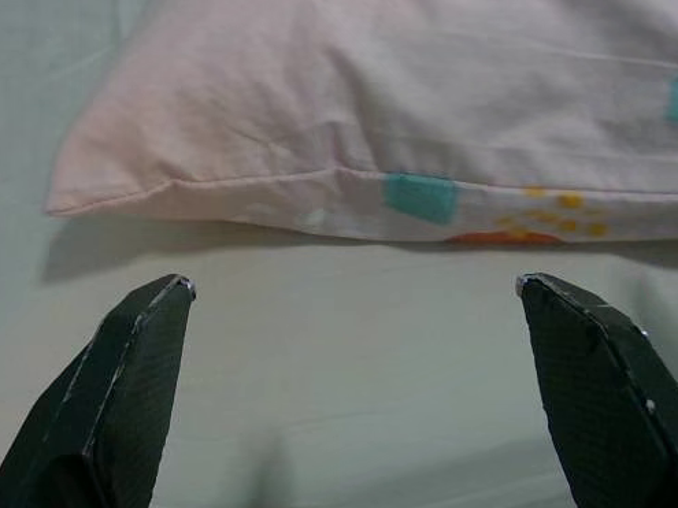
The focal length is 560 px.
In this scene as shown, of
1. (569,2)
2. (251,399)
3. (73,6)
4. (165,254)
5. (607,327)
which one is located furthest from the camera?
(73,6)

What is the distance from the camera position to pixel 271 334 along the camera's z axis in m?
0.28

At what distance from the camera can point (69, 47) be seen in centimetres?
46.9

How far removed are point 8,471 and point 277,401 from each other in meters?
0.21

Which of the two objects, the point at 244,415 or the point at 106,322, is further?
the point at 244,415

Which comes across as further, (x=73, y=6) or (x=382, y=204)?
(x=73, y=6)

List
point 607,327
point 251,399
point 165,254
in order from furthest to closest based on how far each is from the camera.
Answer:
point 165,254
point 251,399
point 607,327

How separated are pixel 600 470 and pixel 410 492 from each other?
18.9 cm

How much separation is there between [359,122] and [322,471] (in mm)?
155

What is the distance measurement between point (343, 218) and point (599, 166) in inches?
4.63

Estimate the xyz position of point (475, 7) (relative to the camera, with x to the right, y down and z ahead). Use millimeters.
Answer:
(57, -102, 231)

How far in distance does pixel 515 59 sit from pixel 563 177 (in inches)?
2.19

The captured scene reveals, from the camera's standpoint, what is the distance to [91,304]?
30.3 cm

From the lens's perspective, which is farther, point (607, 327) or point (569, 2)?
point (569, 2)

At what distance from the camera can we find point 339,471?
252mm

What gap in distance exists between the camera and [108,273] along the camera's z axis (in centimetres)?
31.2

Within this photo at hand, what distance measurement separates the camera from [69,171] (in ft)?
0.78

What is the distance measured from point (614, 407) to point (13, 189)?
395mm

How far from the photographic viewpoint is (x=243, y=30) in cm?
23.3

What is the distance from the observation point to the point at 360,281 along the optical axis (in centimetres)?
29.1

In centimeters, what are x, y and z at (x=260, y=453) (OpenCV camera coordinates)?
(-3.6, 9.1, 25.6)

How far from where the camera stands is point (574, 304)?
3.63 inches

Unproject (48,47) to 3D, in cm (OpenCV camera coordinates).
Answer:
(-25.3, -18.0, 47.1)
